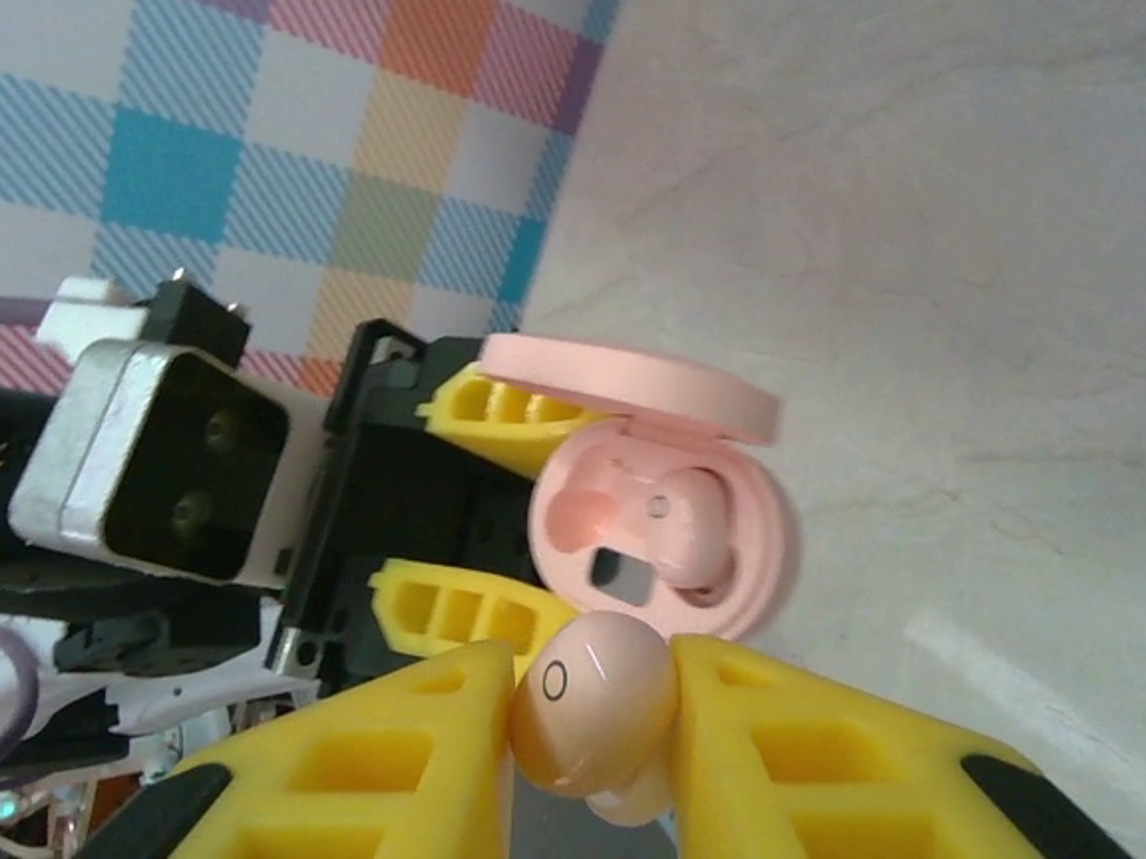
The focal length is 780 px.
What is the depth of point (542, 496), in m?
0.170
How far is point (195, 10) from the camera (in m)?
0.563
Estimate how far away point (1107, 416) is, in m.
0.326
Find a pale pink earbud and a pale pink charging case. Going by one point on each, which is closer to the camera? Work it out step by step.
Pale pink earbud: pixel (597, 698), depth ≈ 7.8 cm
Pale pink charging case: pixel (677, 410), depth ≈ 11.7 cm
Comparison: 7.8 < 11.7
Closer to the camera: pale pink earbud
